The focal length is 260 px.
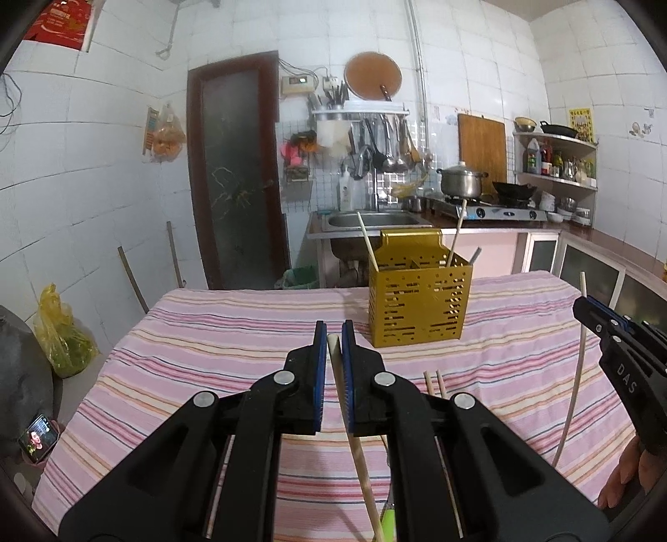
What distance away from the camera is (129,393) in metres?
0.25

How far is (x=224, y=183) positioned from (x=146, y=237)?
2.083 feet

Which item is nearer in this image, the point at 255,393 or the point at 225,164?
the point at 255,393

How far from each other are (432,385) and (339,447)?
149 millimetres

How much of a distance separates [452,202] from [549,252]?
76.1 cm

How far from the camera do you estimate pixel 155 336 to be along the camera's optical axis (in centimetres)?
38.7

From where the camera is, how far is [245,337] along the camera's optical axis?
0.41m

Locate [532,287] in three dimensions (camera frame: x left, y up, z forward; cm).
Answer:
(-48.7, -5.5, 48.9)

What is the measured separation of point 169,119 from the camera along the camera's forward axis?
1231 millimetres

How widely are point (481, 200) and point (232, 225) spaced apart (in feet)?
5.30

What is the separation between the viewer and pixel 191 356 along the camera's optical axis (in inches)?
14.01

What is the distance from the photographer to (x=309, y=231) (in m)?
1.14

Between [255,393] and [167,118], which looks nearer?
[255,393]

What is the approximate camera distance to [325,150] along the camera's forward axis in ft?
4.51

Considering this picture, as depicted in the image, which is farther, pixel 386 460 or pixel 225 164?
pixel 225 164

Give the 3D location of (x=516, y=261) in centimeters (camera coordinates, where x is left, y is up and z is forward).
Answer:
(-108.4, 2.4, 124.6)

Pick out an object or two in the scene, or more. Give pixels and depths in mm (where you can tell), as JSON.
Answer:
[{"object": "perforated utensil holder", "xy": [420, 307], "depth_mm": 364}, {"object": "striped tablecloth", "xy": [216, 346], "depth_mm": 383}, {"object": "wooden chopstick", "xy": [353, 440]}]

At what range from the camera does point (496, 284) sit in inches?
20.71
